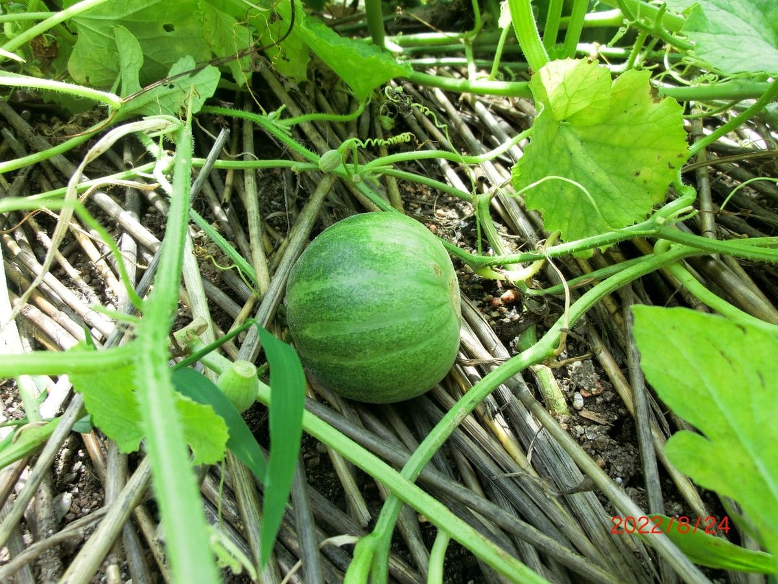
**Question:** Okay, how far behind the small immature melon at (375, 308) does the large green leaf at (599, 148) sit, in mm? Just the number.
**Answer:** 67

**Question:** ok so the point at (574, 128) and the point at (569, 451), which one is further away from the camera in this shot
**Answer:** point at (574, 128)

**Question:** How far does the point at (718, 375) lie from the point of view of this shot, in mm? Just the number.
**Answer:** 304

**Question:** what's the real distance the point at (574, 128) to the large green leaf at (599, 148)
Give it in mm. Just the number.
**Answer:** 19

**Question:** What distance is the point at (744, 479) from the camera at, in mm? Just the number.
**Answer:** 304

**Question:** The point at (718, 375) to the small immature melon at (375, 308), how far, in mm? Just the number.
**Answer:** 161

